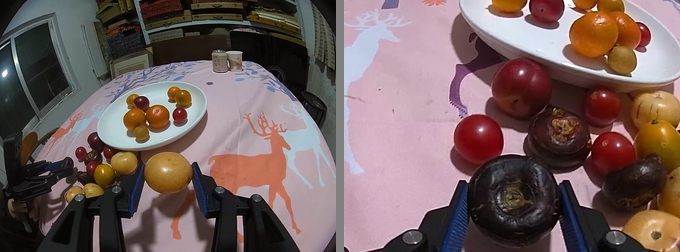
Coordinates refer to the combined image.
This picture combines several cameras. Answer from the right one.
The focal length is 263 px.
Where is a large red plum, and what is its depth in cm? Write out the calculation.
Position in the image: (521, 87)
Edges: (500, 67), (542, 109)
Apparent span = √((542 - 500)² + (109 - 67)²) = 59 px
True span ≈ 3.9 cm
Depth = focal length · true span / apparent span = 263 · 3.9 / 59 = 17.4 cm
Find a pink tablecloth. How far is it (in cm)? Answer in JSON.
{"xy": [347, 184], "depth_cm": 13.0}
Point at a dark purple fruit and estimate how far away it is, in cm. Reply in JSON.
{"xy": [513, 205], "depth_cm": 10.3}
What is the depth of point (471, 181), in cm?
11.2
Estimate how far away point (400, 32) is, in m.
0.25
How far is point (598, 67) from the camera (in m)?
0.23
